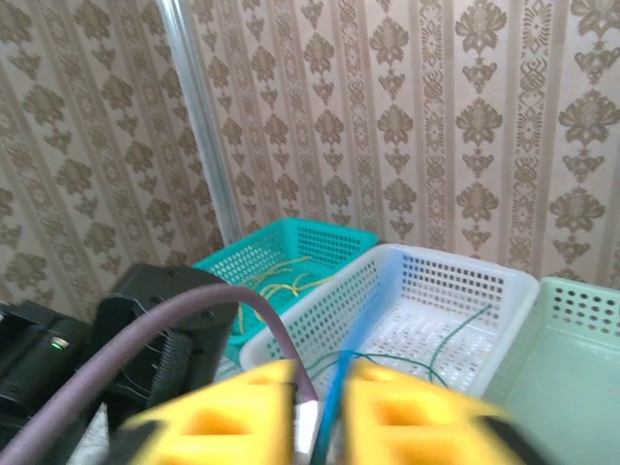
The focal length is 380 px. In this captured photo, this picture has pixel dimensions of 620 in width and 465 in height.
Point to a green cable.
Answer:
(457, 329)

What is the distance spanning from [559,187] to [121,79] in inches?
32.95

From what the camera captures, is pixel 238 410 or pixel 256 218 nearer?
pixel 238 410

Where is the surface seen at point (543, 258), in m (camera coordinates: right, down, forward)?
(0.378, 0.042, 0.613)

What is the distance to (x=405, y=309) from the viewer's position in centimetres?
65.3

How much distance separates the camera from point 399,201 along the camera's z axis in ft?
2.391

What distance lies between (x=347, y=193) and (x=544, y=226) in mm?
363

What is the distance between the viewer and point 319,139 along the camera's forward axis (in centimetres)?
77.7

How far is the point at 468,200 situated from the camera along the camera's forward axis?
0.647 metres

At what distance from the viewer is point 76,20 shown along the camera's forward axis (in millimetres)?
701

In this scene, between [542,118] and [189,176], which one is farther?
[189,176]

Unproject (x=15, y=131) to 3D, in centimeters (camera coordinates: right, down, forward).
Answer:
(-51.9, -17.6, 65.1)

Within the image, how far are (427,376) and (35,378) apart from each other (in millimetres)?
224

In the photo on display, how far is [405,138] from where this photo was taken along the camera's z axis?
66.7 cm

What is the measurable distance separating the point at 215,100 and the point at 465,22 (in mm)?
582

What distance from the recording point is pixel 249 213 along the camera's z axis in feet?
3.308

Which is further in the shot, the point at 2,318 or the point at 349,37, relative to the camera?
the point at 349,37

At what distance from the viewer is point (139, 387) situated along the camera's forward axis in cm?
19.1
